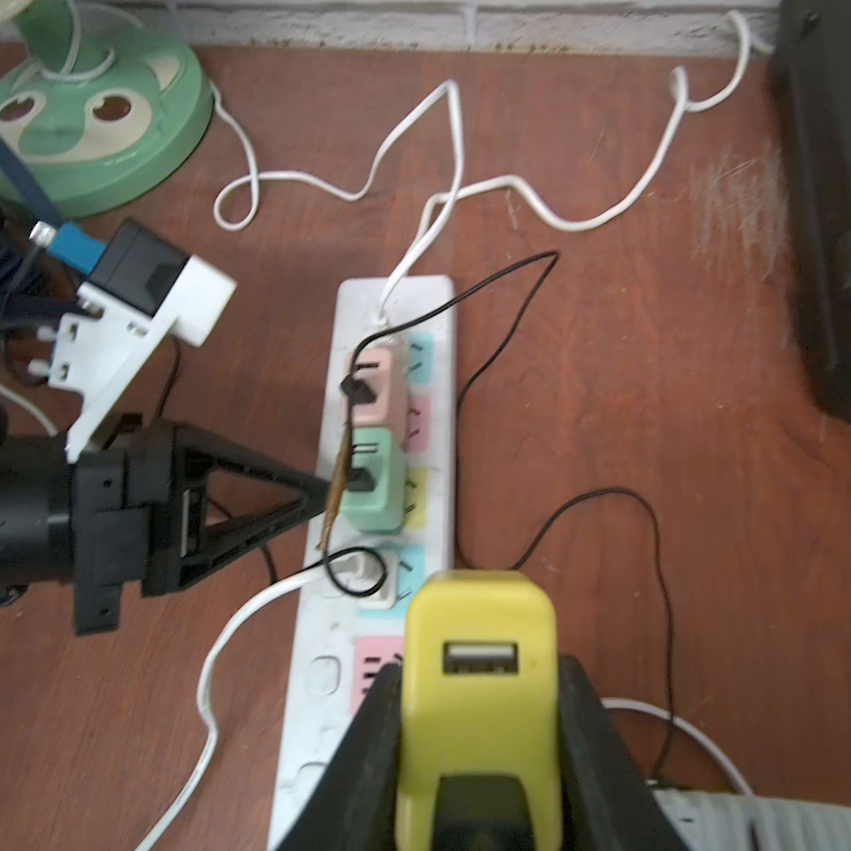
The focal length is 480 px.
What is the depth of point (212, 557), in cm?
22.4
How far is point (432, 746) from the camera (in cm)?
7.5
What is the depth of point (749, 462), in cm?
29.2
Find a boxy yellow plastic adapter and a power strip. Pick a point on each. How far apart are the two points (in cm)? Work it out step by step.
Boxy yellow plastic adapter: pixel (479, 778), depth ≈ 7.1 cm
Power strip: pixel (346, 640), depth ≈ 24.0 cm
Offset across the image ≈ 8.8 cm
Depth offset = 24.0 − 7.1 = 16.9 cm
Distance = √(offset across the image² + depth offset²) = √(8.8² + 16.9²) = 19.1 cm
